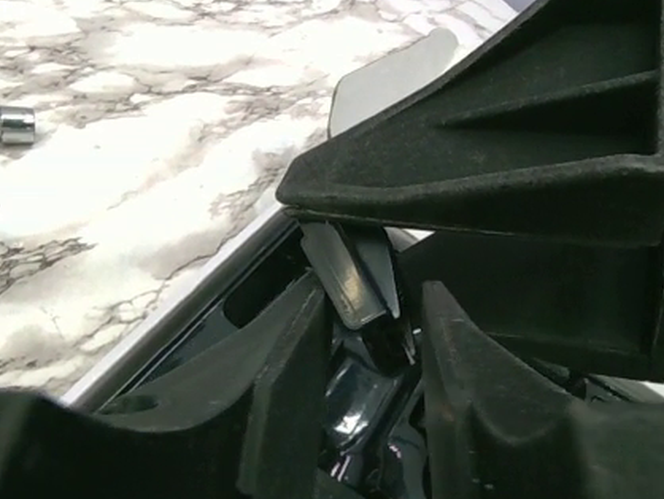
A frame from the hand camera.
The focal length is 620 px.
how far away is pixel x=607, y=15 from the camera in this shot
(Unit: mm) Use a full sentence.
Answer: Pixel x=607, y=15 appears at a camera distance of 129 millimetres.
Pixel x=220, y=188 and pixel x=598, y=146: which is further from the camera? Use a full sentence.
Answer: Of the pair pixel x=220, y=188 and pixel x=598, y=146, the one farther out is pixel x=220, y=188.
In this picture, how far from the camera is pixel x=138, y=452 (mm)? Use a full sentence.
Answer: The depth of pixel x=138, y=452 is 45 millimetres.
Out of pixel x=362, y=321 and pixel x=453, y=248, which is closer in? Use a full sentence.
Answer: In the comparison between pixel x=362, y=321 and pixel x=453, y=248, the closer to the camera is pixel x=362, y=321.
what depth is pixel x=15, y=482 at
(Unit: mm) Use a full sentence.
Answer: Looking through the camera, pixel x=15, y=482 is about 37 millimetres away.
Based on this photo, what's the distance between pixel x=362, y=321 and pixel x=607, y=15 (mm)? Use a full sentence.
Answer: The direct distance between pixel x=362, y=321 and pixel x=607, y=15 works out to 86 millimetres.
